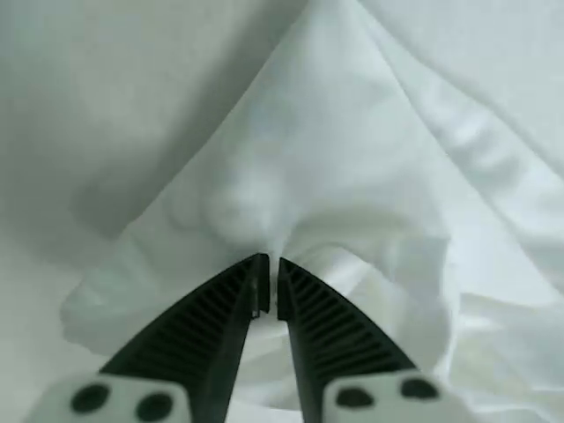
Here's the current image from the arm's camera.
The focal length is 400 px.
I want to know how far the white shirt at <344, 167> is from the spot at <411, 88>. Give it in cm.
3.3 cm.

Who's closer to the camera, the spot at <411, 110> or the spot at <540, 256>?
The spot at <411, 110>.

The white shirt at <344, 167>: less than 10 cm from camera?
No.

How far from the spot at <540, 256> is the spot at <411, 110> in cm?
8.0 cm.

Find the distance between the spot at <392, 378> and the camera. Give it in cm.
7.8 cm.

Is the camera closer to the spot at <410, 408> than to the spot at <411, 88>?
Yes.

